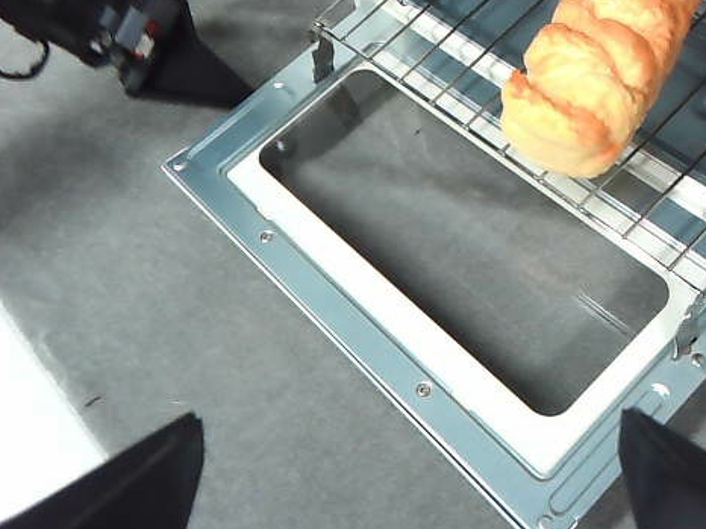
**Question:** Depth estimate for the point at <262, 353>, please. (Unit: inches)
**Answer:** 15.2 in

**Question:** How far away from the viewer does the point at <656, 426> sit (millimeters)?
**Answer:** 106 mm

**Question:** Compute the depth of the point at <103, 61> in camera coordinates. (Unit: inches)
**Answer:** 15.6 in

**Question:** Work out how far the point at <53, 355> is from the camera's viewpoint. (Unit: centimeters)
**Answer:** 41.5 cm

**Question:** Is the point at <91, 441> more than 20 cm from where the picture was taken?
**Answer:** Yep

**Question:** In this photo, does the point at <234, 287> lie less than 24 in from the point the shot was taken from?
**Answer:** Yep

